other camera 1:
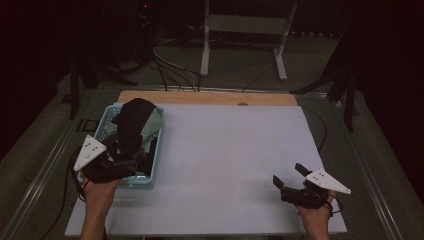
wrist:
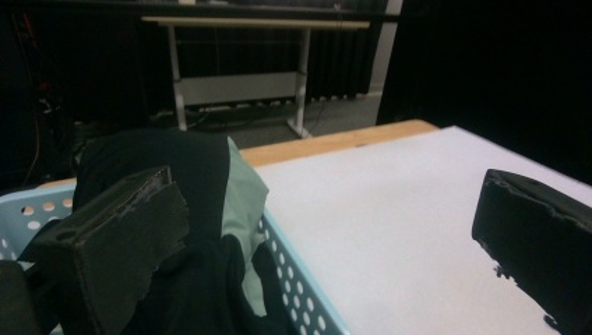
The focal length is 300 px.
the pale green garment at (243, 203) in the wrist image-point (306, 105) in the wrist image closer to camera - The pale green garment at (243, 203) in the wrist image.
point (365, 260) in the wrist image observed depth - 0.34 m.
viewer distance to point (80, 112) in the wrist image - 1.66 m.
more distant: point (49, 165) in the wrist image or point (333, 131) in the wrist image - Point (333, 131) in the wrist image.
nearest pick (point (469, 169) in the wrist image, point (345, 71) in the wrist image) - Point (469, 169) in the wrist image.
